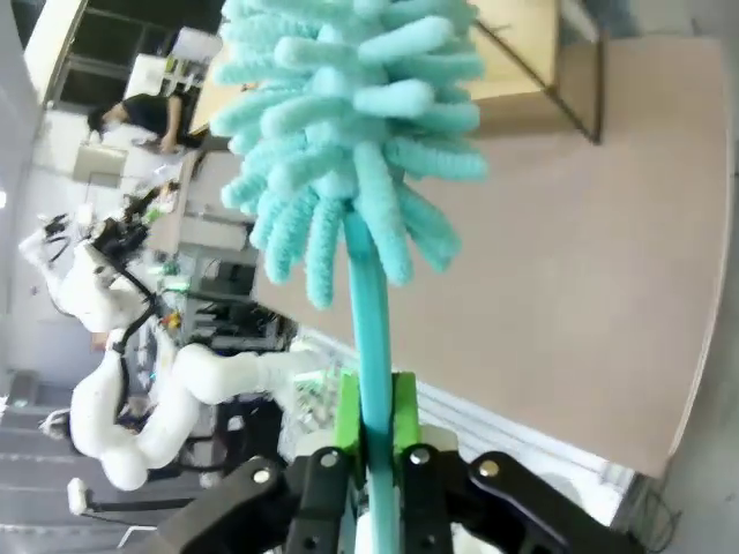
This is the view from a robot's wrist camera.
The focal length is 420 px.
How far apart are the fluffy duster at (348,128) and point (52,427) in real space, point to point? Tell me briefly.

My estimate is 272 centimeters.

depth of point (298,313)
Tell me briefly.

Estimated at 107 centimeters.

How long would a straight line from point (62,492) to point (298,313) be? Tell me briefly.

Around 382 centimeters, point to point.

